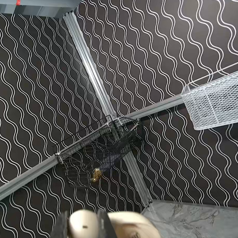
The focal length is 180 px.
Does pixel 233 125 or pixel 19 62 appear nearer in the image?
pixel 19 62

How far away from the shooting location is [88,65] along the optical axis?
0.850m

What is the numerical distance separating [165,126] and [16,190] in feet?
1.958

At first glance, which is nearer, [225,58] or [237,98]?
[237,98]

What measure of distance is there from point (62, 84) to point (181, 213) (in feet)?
2.222

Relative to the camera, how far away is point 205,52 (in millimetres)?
620

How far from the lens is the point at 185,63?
0.660 metres

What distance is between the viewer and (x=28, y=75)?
0.611m

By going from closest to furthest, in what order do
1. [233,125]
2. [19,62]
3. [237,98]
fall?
[237,98], [19,62], [233,125]

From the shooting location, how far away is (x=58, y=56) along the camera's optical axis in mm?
745

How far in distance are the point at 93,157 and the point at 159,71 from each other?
1.369 feet

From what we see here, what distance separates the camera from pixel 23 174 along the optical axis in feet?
1.661

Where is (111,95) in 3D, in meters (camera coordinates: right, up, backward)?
(-0.045, 0.107, -0.870)

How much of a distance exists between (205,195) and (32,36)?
90.5cm

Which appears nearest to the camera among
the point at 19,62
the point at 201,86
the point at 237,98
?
the point at 237,98

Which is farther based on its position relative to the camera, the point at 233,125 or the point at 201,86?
the point at 233,125

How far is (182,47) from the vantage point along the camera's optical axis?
0.650 m

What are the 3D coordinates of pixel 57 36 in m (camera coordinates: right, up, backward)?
(-0.283, 0.353, -0.767)

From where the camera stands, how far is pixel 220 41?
59.3 cm

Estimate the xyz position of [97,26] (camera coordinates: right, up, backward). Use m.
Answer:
(-0.102, 0.390, -0.798)

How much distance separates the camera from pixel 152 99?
76.4 cm

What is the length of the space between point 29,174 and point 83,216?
0.533 meters

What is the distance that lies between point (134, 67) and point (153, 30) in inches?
5.61
